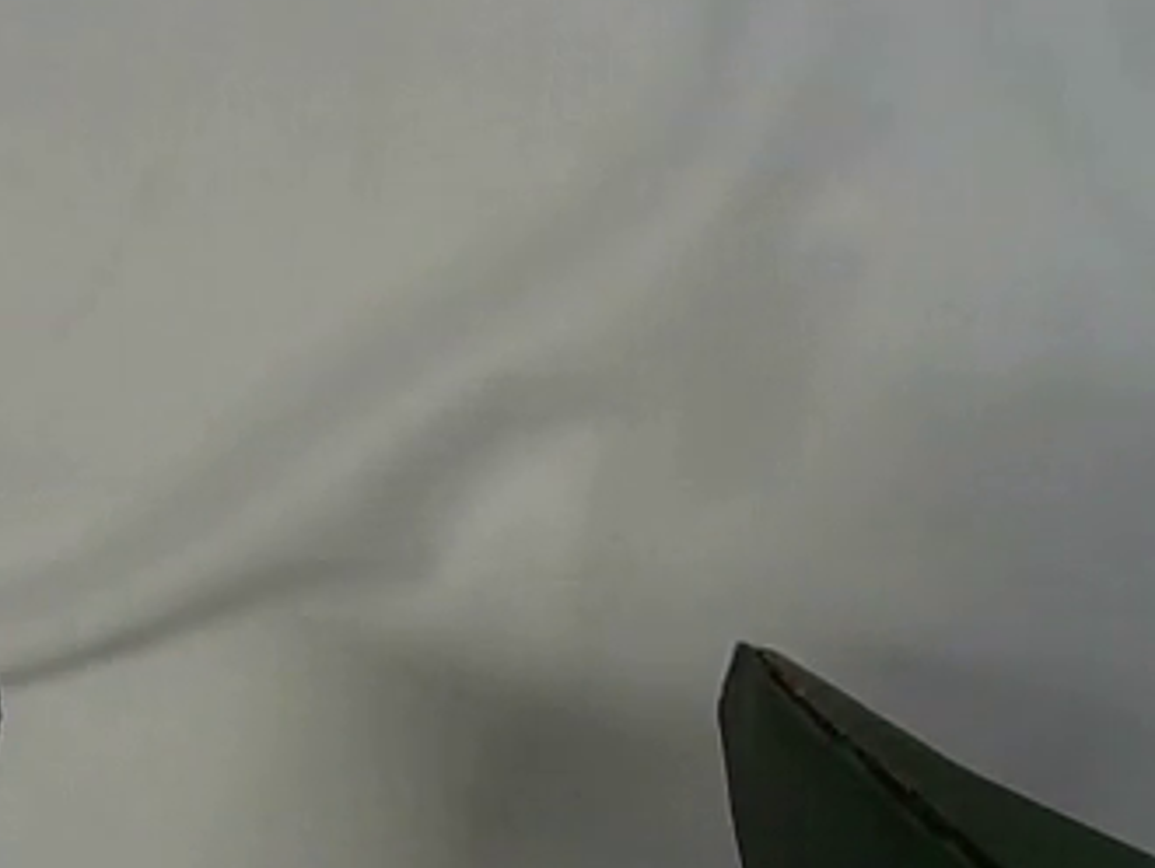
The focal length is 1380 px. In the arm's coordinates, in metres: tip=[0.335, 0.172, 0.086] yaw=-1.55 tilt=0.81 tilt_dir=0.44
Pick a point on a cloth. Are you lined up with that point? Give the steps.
Cloth: at (355, 215)
Going straight down, the gripper lands at: (559, 563)
Offset right in the image ≈ -0.035 m
Offset up in the image ≈ 0.054 m
Image right, in the arm's axes = (cos(yaw), sin(yaw)) = (cos(-1.55), sin(-1.55)) = (0.021, -1.000)
Image up, in the arm's axes = (-sin(yaw), cos(yaw)) = (1.000, 0.021)
Move = offset right × image right + offset up × image up = -0.035 × (0.021, -1.000) + 0.054 × (1.000, 0.021) = (0.053, 0.036) m
New position = tip + move = (0.335, 0.172) + (0.053, 0.036) = (0.388, 0.208) m
Distance to move = √(0.053² + 0.036²) = 0.064 m
Lined up (within 0.02 m)? 0.064 ≥ 0.02, so no
